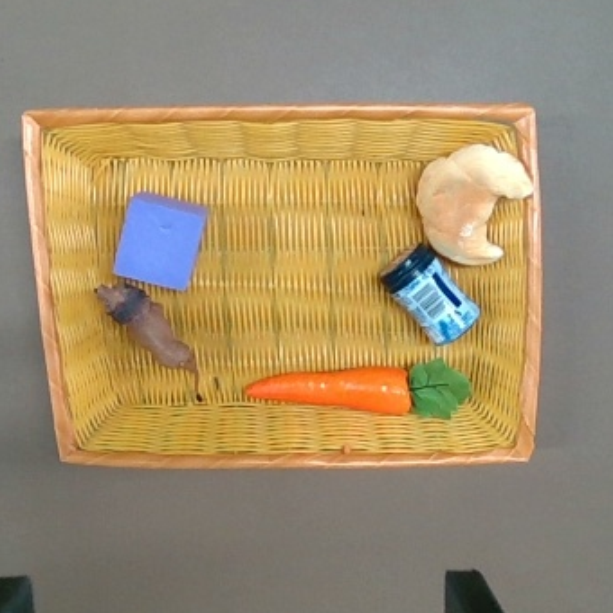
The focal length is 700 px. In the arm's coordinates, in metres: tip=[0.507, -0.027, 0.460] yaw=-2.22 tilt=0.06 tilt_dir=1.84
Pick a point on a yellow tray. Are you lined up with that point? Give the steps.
Yellow tray: pixel (285, 119)
Going straight down, the gripper lands at: (290, 312)
Offset right in the picture ≈ 0.001 m
Offset up in the picture ≈ 0.155 m
Picture right, in the arm's axes = (cos(yaw), sin(yaw)) = (cos(-2.22), sin(-2.22)) = (-0.605, -0.797)
Picture up, in the arm's axes = (-sin(yaw), cos(yaw)) = (0.797, -0.605)
Move = offset right * picture right + offset up * picture up = 0.001 * (-0.605, -0.797) + 0.155 * (0.797, -0.605) = (0.123, -0.095) m
New position = tip + move = (0.507, -0.027) + (0.123, -0.095) = (0.630, -0.122) m
Distance to move = sqrt(0.123^2 + (-0.095)^2) = 0.155 m
Lined up (within 0.02 m)? 0.155 >= 0.02, so no
